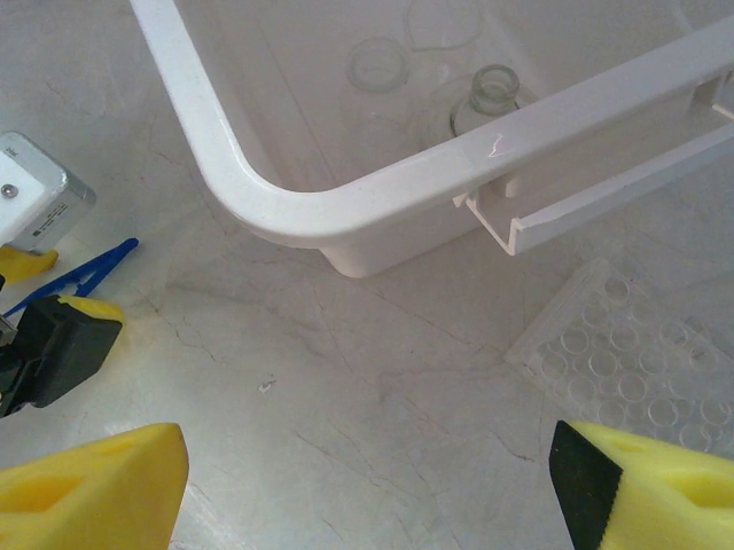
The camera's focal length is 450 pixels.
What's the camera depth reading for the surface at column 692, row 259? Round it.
Maybe 0.28 meters.
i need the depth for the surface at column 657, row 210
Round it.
That's 0.29 meters.
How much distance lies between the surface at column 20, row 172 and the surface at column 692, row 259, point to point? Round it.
It comes to 0.37 meters.
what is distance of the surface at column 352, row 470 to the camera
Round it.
About 0.26 meters from the camera.
